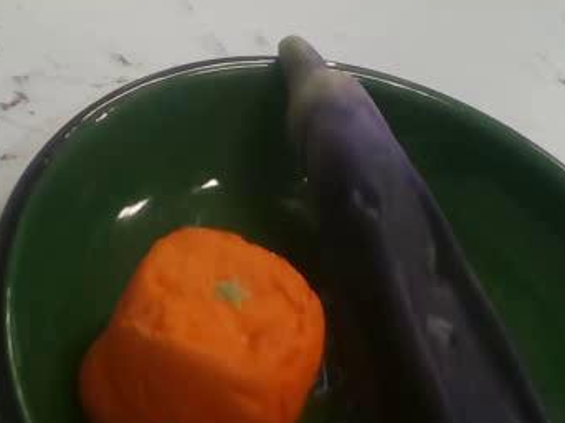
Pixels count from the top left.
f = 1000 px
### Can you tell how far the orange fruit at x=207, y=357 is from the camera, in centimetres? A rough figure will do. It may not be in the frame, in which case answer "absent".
~24 cm

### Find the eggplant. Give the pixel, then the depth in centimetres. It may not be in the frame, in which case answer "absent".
x=430, y=357, 28 cm

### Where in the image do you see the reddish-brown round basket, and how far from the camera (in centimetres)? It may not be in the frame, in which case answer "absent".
absent

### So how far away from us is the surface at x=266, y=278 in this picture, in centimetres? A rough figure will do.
~26 cm

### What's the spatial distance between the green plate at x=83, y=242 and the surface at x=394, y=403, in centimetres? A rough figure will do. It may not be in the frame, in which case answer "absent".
~10 cm

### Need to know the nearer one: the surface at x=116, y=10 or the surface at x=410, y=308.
The surface at x=410, y=308

